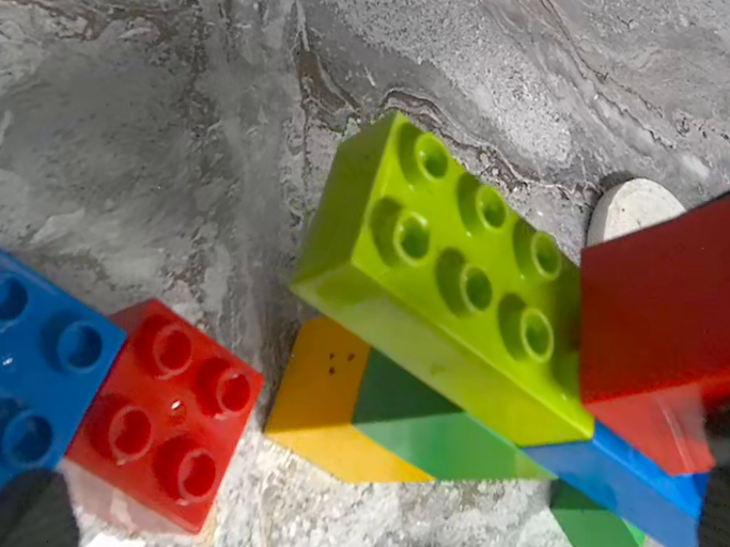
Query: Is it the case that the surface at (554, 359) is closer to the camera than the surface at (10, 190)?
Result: Yes
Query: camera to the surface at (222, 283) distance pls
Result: 21.1 cm
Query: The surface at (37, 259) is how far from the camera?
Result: 17.9 cm
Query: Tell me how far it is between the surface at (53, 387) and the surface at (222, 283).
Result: 7.3 cm
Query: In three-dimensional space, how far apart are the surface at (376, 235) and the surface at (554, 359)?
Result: 4.5 cm
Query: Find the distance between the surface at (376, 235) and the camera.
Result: 12.3 cm
